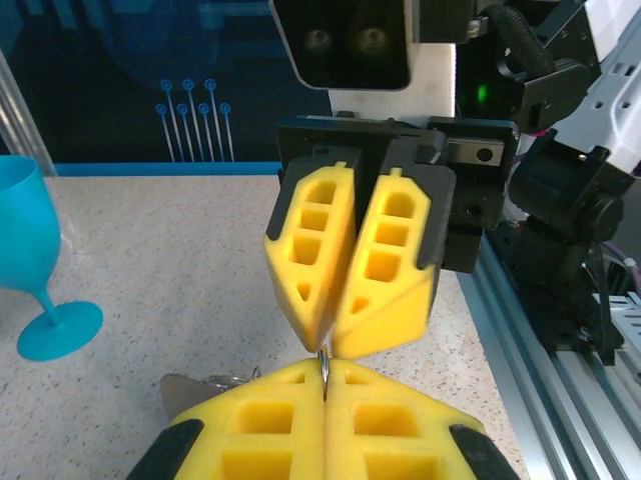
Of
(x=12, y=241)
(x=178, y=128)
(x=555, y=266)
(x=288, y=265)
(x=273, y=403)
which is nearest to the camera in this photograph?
(x=273, y=403)

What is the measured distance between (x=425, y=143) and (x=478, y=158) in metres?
0.03

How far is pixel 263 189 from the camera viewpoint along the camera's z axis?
1.995 feet

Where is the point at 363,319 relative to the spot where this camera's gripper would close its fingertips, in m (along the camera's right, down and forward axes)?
(0.011, -0.011, 0.022)

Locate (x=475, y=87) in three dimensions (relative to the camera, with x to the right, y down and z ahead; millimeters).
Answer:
(91, -90, 228)

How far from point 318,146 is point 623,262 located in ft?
1.45

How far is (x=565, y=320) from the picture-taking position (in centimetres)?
37.0

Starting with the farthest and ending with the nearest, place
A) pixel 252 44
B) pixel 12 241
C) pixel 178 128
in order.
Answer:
pixel 178 128 > pixel 252 44 > pixel 12 241

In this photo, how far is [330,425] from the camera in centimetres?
6.3

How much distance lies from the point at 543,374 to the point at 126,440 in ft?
1.14

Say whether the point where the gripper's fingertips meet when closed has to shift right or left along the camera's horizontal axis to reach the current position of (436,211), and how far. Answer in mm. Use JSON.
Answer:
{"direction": "right", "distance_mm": 36}

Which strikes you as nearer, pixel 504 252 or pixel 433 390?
pixel 433 390

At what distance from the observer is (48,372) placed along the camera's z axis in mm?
342

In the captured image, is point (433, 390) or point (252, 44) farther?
point (252, 44)

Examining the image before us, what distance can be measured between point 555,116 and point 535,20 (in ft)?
0.21

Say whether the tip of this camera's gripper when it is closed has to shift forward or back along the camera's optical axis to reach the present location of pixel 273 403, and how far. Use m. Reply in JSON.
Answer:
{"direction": "back", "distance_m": 0.022}

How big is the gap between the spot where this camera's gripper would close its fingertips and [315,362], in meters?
0.009

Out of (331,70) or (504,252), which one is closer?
(331,70)

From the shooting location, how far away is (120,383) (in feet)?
1.09

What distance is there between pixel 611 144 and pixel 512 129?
0.23 m

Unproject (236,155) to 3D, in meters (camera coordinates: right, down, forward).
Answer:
(-0.151, -0.152, 0.705)

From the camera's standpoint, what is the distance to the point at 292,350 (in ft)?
1.17

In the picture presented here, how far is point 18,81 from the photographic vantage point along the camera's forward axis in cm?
63.4

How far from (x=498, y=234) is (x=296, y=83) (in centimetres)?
38.6

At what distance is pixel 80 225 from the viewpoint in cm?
53.5

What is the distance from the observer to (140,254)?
47.8 cm

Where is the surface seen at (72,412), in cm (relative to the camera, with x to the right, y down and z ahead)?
(-20.0, 14.0, 31.1)
